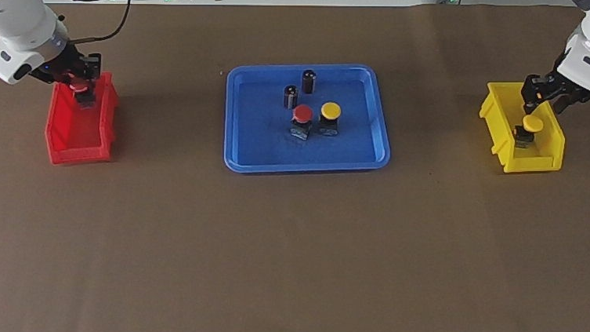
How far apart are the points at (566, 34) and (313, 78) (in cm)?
67.1
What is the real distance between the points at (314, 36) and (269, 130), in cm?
29.5
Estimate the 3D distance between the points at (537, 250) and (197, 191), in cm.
64.3
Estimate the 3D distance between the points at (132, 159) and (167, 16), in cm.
40.6
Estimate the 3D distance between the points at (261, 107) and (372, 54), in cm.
30.8
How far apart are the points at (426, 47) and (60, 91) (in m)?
0.831
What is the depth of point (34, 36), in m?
0.743
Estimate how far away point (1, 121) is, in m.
1.026
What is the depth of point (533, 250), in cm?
88.1
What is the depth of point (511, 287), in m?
0.842
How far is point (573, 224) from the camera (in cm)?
91.6
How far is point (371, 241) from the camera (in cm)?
88.9
